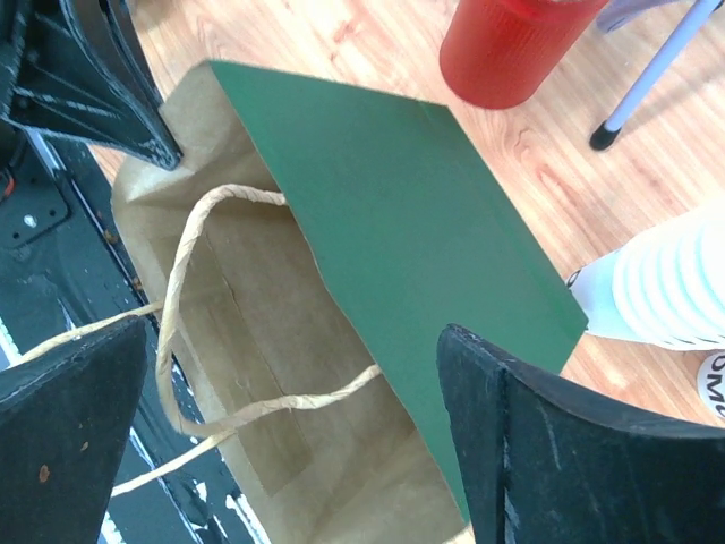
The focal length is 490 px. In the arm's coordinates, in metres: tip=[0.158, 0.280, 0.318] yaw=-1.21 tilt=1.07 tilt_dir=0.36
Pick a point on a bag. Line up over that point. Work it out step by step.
Bag: pixel (333, 278)
Where the gripper would land: (304, 347)
Error right in the image ~ 0.015 m
Error up in the image ~ 0.023 m
Image right, in the arm's axes = (cos(yaw), sin(yaw)) = (cos(-1.21), sin(-1.21)) = (0.353, -0.936)
Image up, in the arm's axes = (-sin(yaw), cos(yaw)) = (0.936, 0.353)
Move = error right * image right + error up * image up = 0.015 * (0.353, -0.936) + 0.023 * (0.936, 0.353) = (0.027, -0.006) m
New position = tip + move = (0.158, 0.280) + (0.027, -0.006) = (0.185, 0.274) m
Distance to move = sqrt(0.027**2 + (-0.006)**2) = 0.028 m
Already lined up (within 0.02 m)? 0.028 >= 0.02, so no
